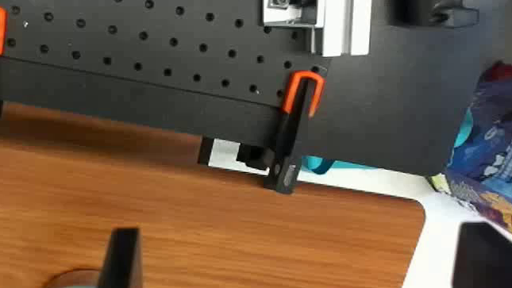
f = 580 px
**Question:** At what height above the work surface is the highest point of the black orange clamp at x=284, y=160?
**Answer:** 2.4 centimeters.

